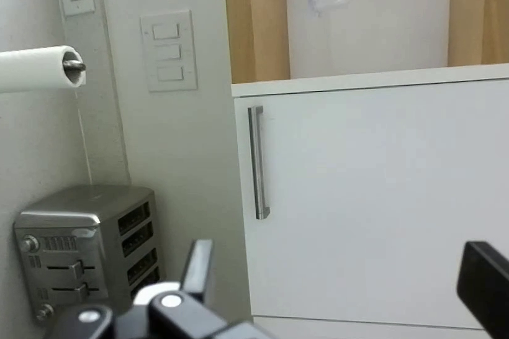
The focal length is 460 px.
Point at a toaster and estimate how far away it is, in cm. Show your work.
Position in the image: (73, 253)
Endpoints: (21, 264), (159, 234)
Size in pixels = sqrt((159 - 21)^2 + (264 - 234)^2) = 141 px
Physical size: about 28.8 cm
Distance from the camera = focal length * physical size / size in pixels = 460 * 28.8 / 141 = 94.0 cm
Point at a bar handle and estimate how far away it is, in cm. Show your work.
Position in the image: (257, 162)
Endpoints: (255, 105), (262, 219)
Size in pixels = sqrt((262 - 255)^2 + (219 - 105)^2) = 114 px
Physical size: about 17.1 cm
Distance from the camera = focal length * physical size / size in pixels = 460 * 17.1 / 114 = 69.0 cm
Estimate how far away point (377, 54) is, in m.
0.926
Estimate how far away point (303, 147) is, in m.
0.669
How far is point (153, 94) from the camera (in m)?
1.003
